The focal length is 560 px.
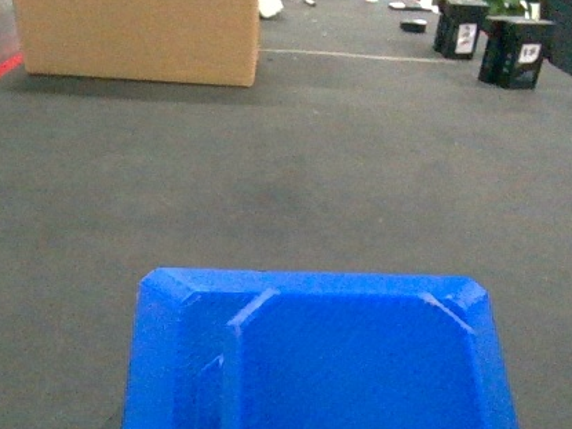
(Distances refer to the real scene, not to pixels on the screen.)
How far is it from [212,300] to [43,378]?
38.9cm

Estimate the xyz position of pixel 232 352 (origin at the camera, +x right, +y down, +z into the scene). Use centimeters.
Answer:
(-0.6, 1.6, 6.1)

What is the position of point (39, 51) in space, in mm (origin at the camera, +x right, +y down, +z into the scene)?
(-484, -319, 1095)

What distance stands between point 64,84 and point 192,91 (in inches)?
9.82

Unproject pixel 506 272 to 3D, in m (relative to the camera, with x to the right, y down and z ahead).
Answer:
(0.228, 0.061, 0.591)

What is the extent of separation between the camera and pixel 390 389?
0.213ft

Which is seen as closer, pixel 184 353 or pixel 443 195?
pixel 184 353

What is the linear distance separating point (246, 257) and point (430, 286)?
1.657ft

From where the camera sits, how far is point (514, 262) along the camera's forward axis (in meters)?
0.611

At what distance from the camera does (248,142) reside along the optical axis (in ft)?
2.865

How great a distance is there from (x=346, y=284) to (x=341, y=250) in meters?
0.537

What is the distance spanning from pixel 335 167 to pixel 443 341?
74.6cm

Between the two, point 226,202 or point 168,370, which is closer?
point 168,370

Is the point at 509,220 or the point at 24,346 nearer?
the point at 24,346

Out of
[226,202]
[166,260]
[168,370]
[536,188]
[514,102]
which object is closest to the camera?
[168,370]

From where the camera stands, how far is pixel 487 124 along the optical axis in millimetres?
1049

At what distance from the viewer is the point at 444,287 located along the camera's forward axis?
7.1 centimetres

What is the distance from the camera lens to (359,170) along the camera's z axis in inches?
31.89

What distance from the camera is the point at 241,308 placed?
0.065m

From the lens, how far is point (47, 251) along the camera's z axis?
55.2 cm

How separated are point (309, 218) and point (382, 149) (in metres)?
0.284

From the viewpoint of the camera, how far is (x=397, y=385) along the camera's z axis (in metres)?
0.065

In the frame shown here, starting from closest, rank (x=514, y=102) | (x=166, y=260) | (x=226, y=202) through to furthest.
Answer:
1. (x=166, y=260)
2. (x=226, y=202)
3. (x=514, y=102)
